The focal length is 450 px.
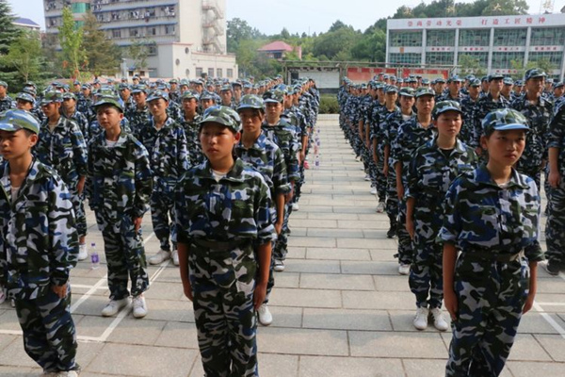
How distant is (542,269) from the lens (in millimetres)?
5645

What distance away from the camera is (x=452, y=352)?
2916 mm

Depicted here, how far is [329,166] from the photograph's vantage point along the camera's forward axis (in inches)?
518

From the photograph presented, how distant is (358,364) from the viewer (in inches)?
145

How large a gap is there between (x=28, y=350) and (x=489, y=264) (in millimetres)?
3205

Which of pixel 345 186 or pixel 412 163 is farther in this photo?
pixel 345 186

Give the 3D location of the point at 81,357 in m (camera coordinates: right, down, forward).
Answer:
(-1.67, 1.41, 3.77)

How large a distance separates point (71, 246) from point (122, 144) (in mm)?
1365

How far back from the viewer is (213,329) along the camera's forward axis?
2.88 m

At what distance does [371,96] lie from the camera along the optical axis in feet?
36.6

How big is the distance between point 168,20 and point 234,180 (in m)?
63.2

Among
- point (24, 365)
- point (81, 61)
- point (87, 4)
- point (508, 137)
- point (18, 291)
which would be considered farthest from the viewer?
point (87, 4)

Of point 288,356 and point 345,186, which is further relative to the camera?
point 345,186

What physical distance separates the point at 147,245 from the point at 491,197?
16.9 ft

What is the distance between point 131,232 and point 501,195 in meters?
3.24

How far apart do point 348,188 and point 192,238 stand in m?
7.97

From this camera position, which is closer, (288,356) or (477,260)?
(477,260)

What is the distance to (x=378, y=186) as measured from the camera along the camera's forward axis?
8602mm

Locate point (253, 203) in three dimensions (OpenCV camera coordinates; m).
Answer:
(-0.17, 0.09, 2.74)

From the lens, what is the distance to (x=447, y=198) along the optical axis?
9.24 ft

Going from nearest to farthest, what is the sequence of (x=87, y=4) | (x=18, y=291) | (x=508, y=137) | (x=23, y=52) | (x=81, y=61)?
(x=508, y=137) → (x=18, y=291) → (x=23, y=52) → (x=81, y=61) → (x=87, y=4)

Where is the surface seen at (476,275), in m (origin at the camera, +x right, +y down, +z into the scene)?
(1.17, 0.52, 2.72)

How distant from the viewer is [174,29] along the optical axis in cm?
5975
